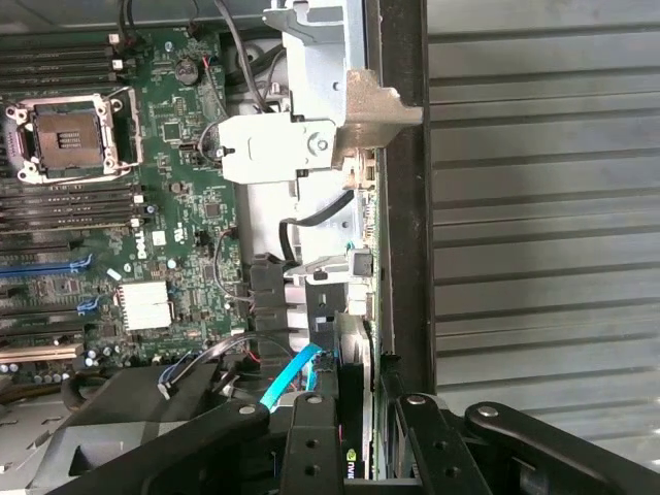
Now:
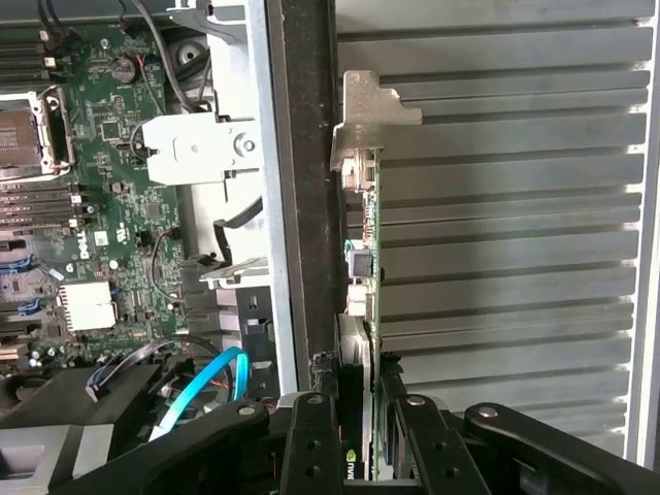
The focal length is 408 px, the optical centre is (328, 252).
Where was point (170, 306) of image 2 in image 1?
[227, 306]
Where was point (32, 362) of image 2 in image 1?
[88, 361]
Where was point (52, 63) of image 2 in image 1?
[119, 65]
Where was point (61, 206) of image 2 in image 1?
[121, 206]
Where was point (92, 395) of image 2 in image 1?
[164, 392]
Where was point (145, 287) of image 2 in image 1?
[201, 286]
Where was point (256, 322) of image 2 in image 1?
[324, 320]
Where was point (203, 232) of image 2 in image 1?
[258, 232]
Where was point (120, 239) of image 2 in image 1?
[177, 239]
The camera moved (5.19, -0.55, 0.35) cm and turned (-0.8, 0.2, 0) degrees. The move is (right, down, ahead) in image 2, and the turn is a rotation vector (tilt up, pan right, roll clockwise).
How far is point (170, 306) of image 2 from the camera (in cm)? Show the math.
In image 1: (227, 306)
Lens distortion: small
Without the rotation = (227, 306) rotated by (0.8, -0.2, 0) degrees = (226, 300)
Shift in x = 226 − 170 = 56 px
Pixels from centre = 226 − 328 = -102 px
Depth = (focal length × move right − pixels from centre × move ahead) / shift = (408 × 5.19 − (-102) × 0.35) / 56 = (2117.52 − (-35.7)) / 56 = 2153.22 / 56 = 38.5 cm
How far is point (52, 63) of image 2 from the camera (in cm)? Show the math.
In image 1: (119, 65)
Lens distortion: small
Without the rotation = (119, 65) rotated by (0.8, -0.2, 0) degrees = (116, 58)
Shift in x = 116 − 52 = 64 px
Pixels from centre = 116 − 328 = -212 px
Depth = (focal length × move right − pixels from centre × move ahead) / shift = (408 × 5.19 − (-212) × 0.35) / 64 = (2117.52 − (-74.2)) / 64 = 2191.72 / 64 = 34.2 cm
